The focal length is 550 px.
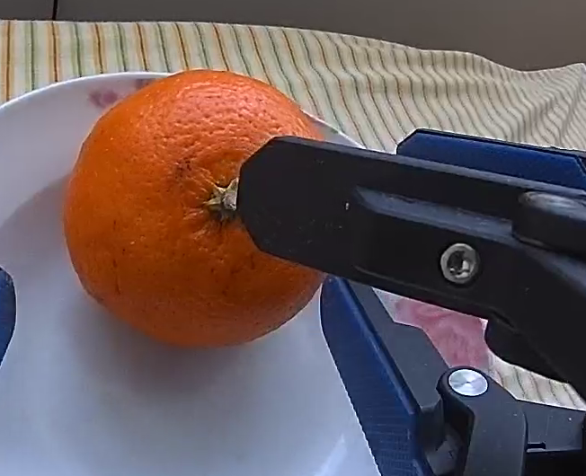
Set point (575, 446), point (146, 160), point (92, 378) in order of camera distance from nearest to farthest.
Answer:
1. point (575, 446)
2. point (146, 160)
3. point (92, 378)

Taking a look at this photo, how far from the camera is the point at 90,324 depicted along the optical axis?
14.7 centimetres

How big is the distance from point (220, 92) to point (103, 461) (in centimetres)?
9.9

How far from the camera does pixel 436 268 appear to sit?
0.225 ft

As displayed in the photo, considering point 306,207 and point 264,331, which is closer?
point 306,207

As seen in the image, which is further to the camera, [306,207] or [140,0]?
[140,0]

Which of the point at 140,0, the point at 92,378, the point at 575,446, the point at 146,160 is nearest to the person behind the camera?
the point at 575,446

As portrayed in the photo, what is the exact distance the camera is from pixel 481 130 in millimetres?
292

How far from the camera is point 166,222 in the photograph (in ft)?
0.38

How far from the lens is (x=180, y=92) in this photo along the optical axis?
0.13 m

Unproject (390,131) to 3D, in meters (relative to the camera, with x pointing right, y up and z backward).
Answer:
(0.047, 0.049, -0.258)

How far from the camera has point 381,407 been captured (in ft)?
0.29

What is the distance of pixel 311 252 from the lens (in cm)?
8.3

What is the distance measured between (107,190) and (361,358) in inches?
2.64

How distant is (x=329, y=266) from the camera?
0.268 ft

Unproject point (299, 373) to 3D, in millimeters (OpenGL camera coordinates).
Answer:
(3, -42, -169)

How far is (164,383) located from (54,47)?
0.14 m

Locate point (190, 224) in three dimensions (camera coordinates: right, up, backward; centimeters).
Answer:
(-2.2, 0.3, -11.8)

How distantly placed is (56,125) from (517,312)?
0.14 metres

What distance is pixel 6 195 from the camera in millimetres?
136

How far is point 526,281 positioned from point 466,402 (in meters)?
0.03

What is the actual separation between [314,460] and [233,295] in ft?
0.22

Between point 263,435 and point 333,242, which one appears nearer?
point 333,242
